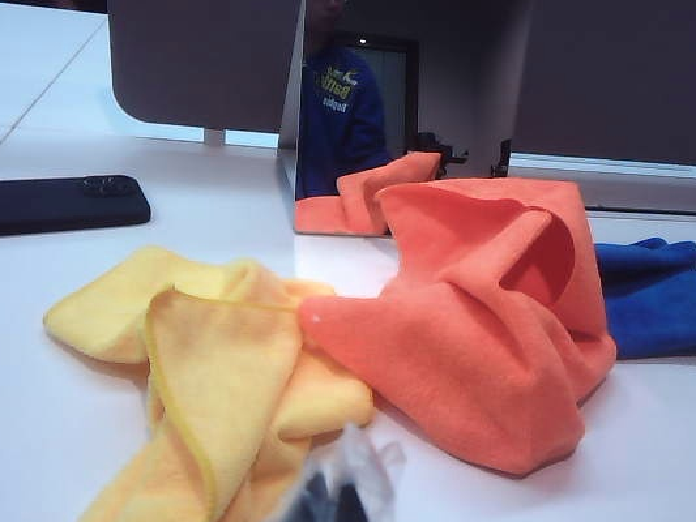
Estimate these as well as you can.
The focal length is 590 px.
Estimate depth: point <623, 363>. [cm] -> 41.2
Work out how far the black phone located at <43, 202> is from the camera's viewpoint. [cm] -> 48.9
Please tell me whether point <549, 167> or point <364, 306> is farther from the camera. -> point <549, 167>
